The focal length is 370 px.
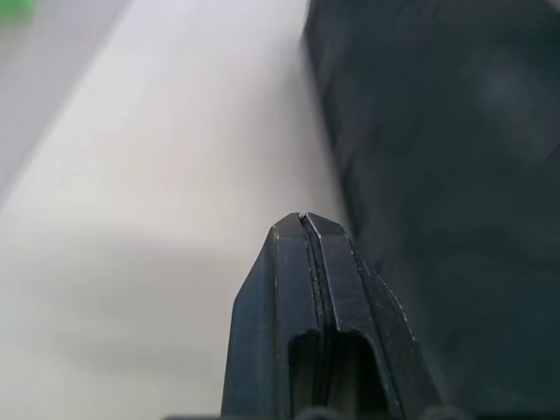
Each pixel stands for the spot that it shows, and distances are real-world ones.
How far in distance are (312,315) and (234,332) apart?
0.012m

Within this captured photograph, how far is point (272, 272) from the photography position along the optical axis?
6.6cm

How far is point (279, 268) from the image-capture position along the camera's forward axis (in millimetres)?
64

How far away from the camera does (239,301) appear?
0.204ft

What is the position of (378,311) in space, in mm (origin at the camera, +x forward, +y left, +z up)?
(61, -16, -17)

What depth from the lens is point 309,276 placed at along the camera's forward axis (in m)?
0.064

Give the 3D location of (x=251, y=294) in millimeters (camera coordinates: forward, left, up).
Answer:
(63, 5, -14)

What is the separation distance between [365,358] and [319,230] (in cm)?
2.7

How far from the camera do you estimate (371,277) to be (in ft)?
0.220

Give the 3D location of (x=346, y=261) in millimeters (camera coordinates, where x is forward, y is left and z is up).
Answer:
(68, -12, -9)

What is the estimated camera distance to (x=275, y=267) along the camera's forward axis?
0.215 ft

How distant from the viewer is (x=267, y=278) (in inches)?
2.58

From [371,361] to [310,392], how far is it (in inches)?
0.46

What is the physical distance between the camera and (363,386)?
56 millimetres

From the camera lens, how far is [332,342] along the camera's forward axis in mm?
57
